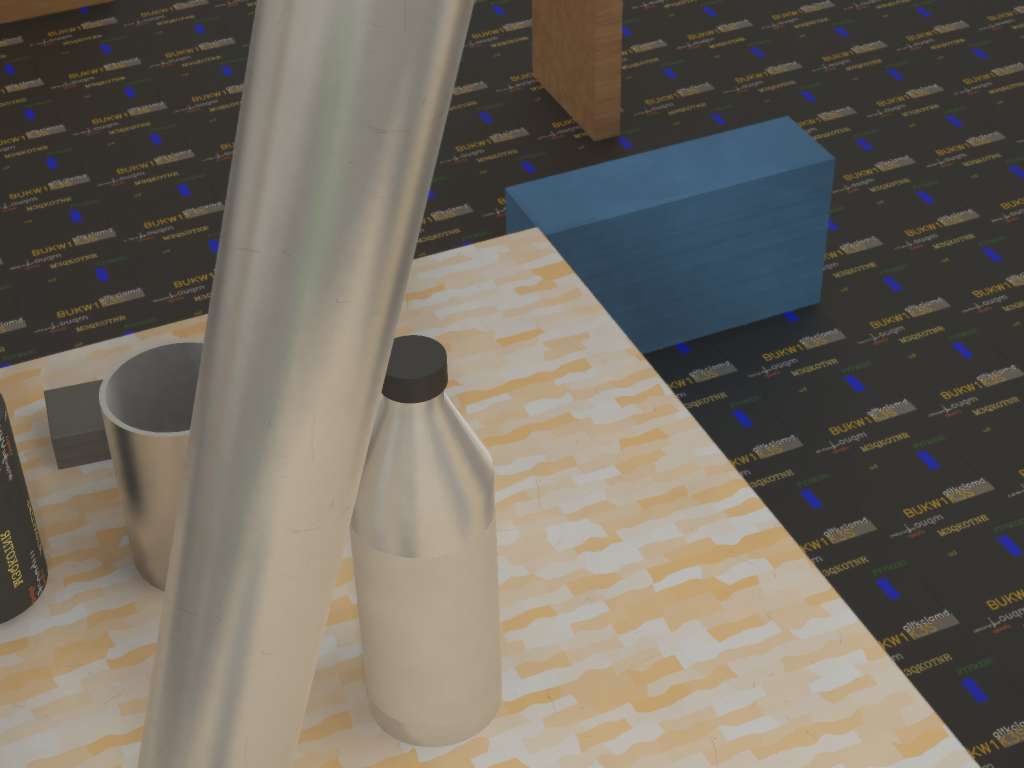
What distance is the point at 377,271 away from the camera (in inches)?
14.92

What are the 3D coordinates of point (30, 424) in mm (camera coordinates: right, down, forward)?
(-283, 24, 1042)

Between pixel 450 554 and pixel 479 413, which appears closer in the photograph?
pixel 450 554

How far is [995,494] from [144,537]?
1.483m

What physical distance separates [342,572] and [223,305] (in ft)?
1.848

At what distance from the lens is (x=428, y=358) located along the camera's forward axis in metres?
0.740

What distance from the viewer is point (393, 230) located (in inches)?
14.72

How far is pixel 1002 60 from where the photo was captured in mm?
3018

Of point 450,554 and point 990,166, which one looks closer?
point 450,554

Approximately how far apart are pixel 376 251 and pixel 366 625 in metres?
0.464

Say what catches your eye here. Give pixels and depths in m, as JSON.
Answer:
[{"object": "bottle", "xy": [427, 559], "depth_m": 0.769}]

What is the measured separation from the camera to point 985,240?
2.599 meters

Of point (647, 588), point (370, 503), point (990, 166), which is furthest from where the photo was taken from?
point (990, 166)

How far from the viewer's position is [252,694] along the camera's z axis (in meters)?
0.455

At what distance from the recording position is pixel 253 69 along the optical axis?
0.359 meters

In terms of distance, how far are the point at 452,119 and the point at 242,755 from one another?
2.490m

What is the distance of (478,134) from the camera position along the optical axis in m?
2.863

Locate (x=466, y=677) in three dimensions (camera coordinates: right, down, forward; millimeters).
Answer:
(-21, 136, 824)
